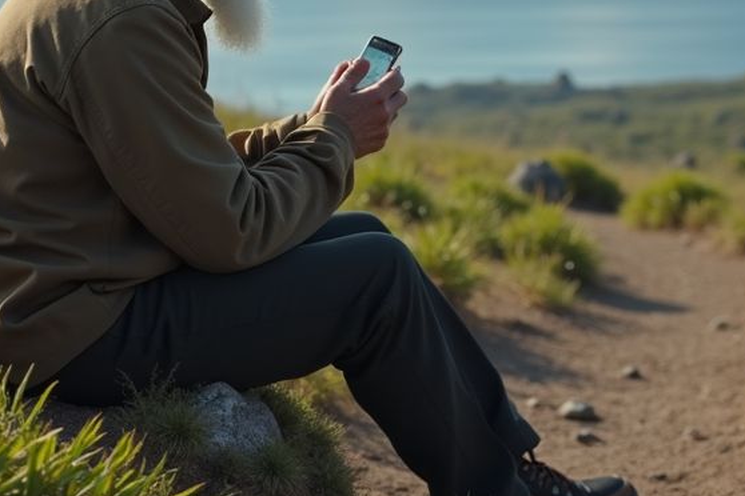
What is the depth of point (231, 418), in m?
3.713
